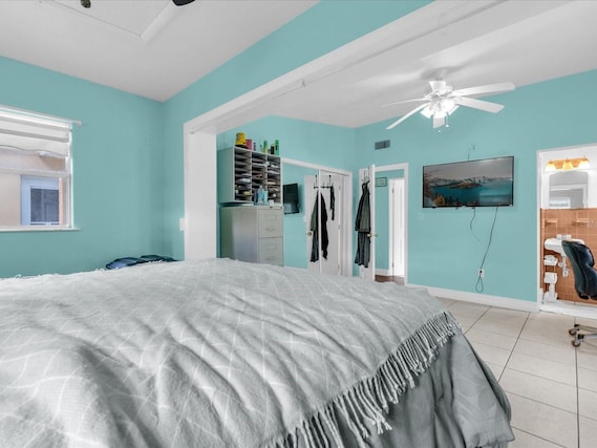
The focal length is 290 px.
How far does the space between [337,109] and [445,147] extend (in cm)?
166

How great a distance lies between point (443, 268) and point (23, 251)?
4.98 meters

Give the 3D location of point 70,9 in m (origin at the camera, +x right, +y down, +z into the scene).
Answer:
(-1.56, -1.46, 1.94)

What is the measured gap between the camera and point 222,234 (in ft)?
11.5

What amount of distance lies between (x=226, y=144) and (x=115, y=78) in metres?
1.28

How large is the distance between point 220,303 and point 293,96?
1821mm

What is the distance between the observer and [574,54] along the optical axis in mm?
2992

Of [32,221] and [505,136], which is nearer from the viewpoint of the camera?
[32,221]

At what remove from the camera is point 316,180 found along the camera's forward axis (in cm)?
514

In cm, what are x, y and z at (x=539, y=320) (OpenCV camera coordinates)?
(268, 107, 338)

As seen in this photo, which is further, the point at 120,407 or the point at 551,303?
the point at 551,303

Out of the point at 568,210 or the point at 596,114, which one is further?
the point at 568,210

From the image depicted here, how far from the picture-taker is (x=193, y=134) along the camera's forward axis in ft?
10.1

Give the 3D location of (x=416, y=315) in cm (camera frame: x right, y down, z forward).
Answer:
(42, 33, 109)

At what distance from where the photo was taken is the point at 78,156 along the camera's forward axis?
9.44 feet

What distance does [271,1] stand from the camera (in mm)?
1973

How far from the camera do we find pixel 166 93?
130 inches

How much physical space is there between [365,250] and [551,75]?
306 centimetres

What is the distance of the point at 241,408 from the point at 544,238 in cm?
563

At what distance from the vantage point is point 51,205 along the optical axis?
9.44 feet

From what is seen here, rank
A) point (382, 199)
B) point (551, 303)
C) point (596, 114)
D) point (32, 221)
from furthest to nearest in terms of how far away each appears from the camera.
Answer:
point (382, 199) → point (551, 303) → point (596, 114) → point (32, 221)

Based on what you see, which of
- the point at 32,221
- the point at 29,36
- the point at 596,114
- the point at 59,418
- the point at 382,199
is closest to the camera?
the point at 59,418

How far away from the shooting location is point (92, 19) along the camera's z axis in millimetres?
2047
